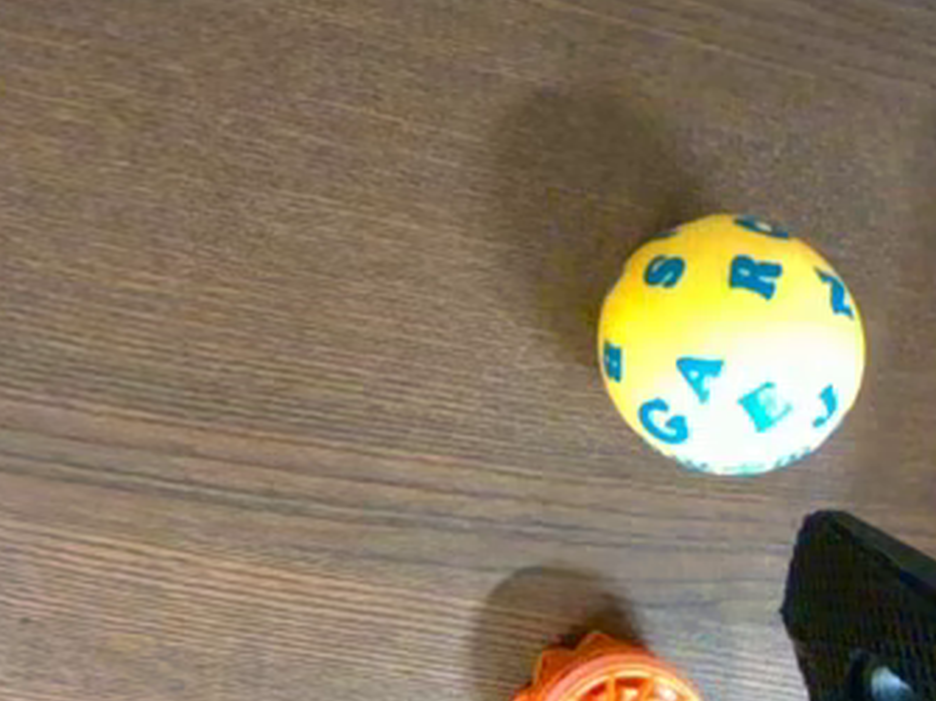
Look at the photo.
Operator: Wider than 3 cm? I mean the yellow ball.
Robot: Yes
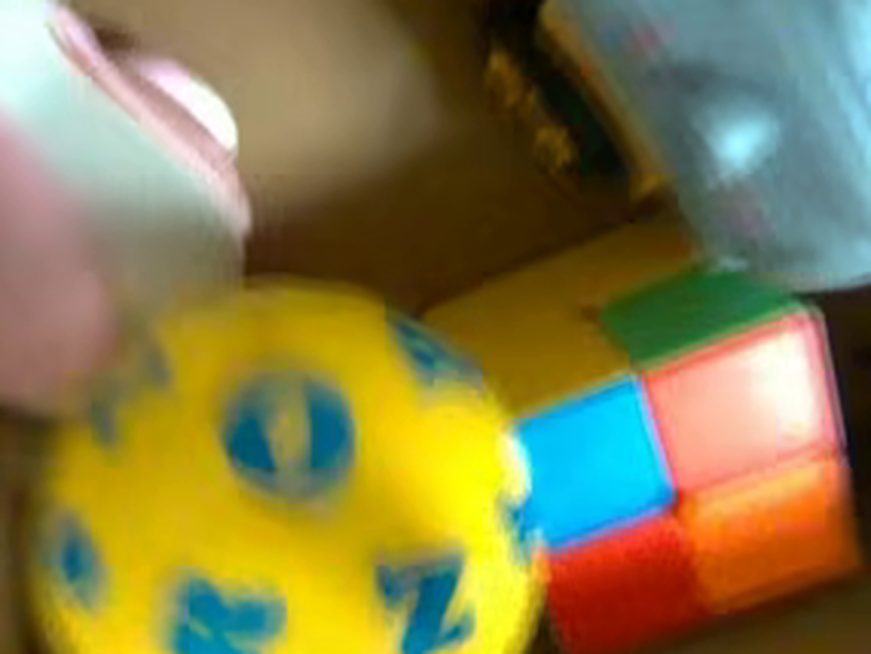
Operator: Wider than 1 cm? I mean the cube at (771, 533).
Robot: Yes
